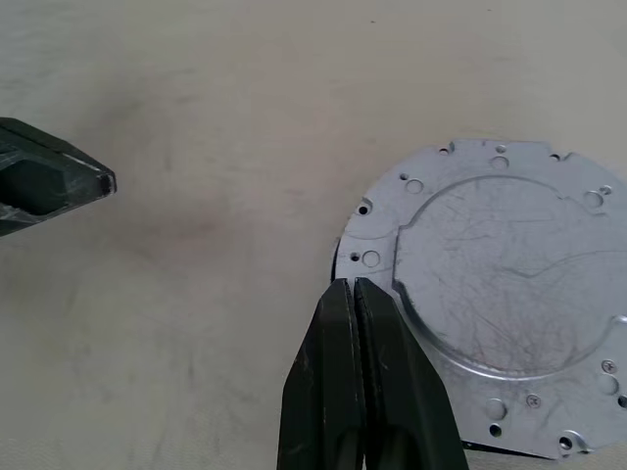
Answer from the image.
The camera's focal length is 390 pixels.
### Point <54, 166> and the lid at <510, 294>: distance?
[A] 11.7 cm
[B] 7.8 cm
A

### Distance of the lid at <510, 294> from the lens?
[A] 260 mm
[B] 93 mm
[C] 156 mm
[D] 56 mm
B

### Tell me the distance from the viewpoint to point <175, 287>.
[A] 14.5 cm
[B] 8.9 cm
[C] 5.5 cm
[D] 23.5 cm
A

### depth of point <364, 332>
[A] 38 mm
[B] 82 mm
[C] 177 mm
B

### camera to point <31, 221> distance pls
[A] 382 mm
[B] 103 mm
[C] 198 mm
B

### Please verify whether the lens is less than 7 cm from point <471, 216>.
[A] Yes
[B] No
B

